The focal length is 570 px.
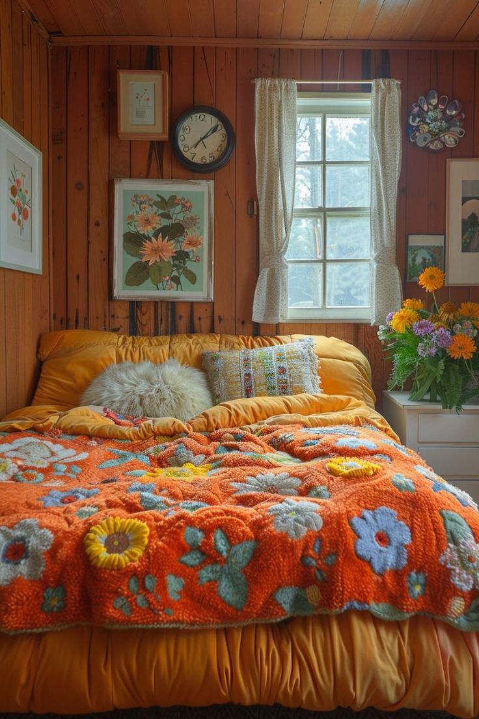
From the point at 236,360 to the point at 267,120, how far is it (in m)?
1.30

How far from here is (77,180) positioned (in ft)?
10.1

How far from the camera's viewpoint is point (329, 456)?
170cm

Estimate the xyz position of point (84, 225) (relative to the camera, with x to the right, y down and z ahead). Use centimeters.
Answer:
(-84, -72, 309)

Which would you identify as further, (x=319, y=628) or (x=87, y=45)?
(x=87, y=45)

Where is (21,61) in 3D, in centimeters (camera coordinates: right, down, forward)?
(-102, -138, 265)

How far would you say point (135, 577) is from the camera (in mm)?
1115

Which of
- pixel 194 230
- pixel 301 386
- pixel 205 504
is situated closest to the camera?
pixel 205 504

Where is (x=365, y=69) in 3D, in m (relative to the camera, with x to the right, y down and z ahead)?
(0.68, -1.56, 3.06)

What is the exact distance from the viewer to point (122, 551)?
1143 mm

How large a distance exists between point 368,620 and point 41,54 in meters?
3.00

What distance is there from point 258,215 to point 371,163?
660mm

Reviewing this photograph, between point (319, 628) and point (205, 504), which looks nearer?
point (319, 628)

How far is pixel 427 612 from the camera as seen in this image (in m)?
1.16

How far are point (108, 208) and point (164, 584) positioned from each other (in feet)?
7.84

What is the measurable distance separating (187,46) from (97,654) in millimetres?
2942

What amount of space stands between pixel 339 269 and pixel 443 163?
0.79m

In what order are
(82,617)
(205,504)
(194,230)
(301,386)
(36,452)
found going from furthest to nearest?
(194,230), (301,386), (36,452), (205,504), (82,617)

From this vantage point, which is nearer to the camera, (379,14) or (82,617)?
(82,617)

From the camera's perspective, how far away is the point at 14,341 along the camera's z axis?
2.63 metres

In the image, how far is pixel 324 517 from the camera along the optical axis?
1.22 metres

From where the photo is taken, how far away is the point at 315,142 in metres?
3.13

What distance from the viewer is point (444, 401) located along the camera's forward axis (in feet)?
8.46
